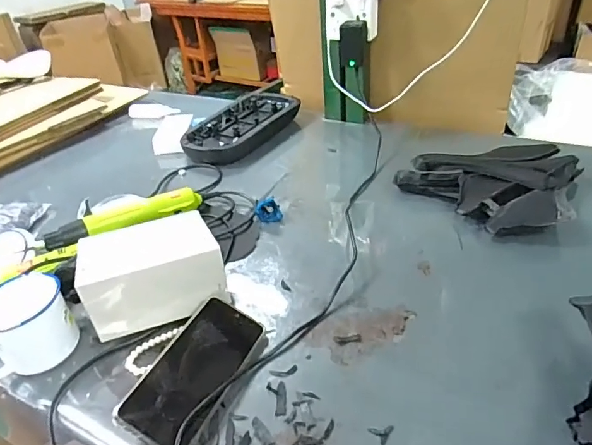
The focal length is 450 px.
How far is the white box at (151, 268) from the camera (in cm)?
55.1
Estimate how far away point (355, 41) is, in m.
0.819
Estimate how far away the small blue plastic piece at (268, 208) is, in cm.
70.7
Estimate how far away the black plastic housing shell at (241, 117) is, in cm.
98.0
